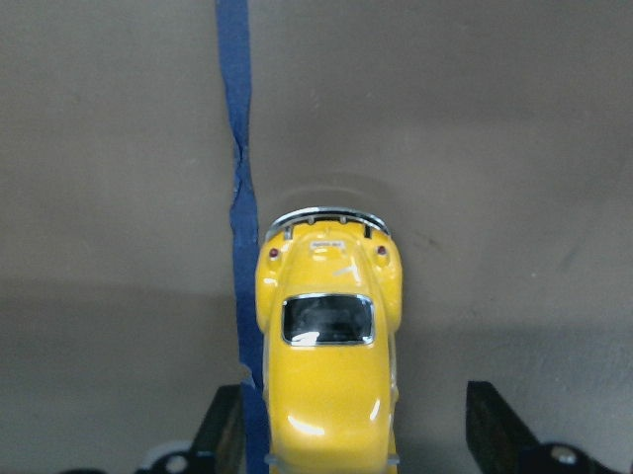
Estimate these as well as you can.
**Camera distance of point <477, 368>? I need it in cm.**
Around 17.4 cm

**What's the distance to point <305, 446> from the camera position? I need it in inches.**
Around 5.1 in

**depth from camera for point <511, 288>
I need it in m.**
Around 0.164 m

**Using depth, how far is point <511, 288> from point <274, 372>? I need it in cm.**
Around 9.0 cm

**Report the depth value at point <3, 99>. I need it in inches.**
Around 6.1 in

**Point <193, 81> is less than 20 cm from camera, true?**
Yes

